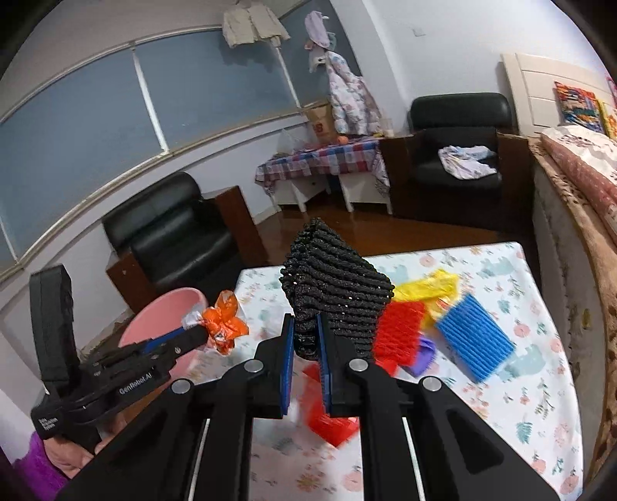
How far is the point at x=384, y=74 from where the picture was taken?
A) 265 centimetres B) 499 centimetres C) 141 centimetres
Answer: C)
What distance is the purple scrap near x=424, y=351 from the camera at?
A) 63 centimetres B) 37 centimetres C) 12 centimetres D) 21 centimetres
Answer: D)
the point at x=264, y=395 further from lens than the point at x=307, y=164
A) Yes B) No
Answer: B)
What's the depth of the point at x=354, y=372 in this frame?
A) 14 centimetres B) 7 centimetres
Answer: B)
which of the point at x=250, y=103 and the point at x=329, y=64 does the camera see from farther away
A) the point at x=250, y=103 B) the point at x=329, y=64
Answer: A)
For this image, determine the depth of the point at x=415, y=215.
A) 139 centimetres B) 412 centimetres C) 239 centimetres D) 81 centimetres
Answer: A)
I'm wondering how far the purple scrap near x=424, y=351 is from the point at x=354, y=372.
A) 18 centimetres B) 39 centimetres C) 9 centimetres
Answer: A)
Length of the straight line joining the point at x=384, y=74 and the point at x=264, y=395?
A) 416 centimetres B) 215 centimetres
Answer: B)
